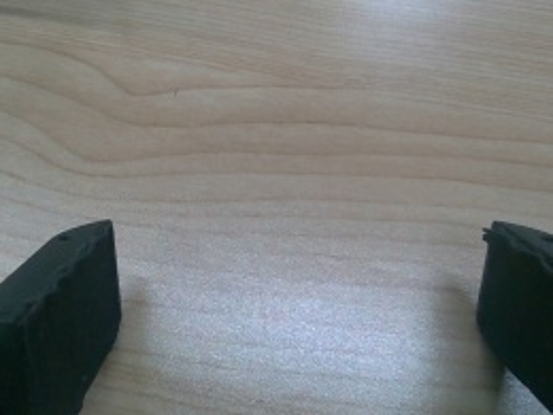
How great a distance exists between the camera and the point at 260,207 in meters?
0.12

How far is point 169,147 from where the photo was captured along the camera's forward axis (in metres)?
0.13

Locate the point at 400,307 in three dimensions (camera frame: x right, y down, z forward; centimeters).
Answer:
(2.8, 2.3, 10.6)

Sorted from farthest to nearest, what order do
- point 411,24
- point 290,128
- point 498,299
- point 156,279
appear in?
point 411,24
point 290,128
point 156,279
point 498,299

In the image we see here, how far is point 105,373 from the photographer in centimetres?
9.6

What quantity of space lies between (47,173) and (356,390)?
9.4cm

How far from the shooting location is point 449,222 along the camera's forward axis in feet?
0.39

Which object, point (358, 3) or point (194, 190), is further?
point (358, 3)

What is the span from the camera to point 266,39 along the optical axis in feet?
0.49

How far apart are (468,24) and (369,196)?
7.7 centimetres

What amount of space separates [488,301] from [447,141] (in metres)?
0.05

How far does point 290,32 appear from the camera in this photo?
150mm

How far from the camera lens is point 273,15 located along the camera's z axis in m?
0.15

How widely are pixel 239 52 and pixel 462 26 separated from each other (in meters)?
0.07

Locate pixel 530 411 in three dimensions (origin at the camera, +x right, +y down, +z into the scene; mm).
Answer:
(53, 43, 96)

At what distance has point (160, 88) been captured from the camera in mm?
137

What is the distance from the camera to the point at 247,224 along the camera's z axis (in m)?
0.12

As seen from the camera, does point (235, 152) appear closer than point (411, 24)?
Yes

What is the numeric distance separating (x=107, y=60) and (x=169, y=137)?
0.122 ft

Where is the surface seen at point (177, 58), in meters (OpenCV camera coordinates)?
(-0.031, -0.046, 0.143)

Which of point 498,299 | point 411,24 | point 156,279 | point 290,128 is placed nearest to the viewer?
point 498,299

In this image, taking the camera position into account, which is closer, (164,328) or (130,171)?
(164,328)

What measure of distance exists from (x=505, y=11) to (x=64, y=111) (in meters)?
0.14
